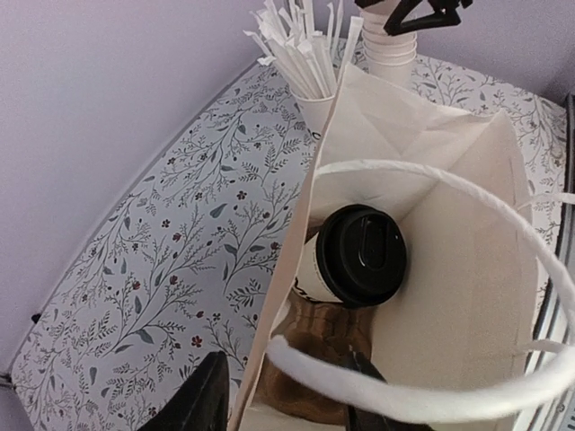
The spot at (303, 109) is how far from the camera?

43.6 centimeters

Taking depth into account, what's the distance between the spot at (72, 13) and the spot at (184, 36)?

24.1 centimeters

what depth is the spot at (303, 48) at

30.0 centimeters

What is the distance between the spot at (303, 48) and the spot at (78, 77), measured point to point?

38.5 centimeters

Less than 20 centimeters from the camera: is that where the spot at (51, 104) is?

nope

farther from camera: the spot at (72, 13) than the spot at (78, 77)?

nope

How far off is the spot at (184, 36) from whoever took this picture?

53.2 centimeters

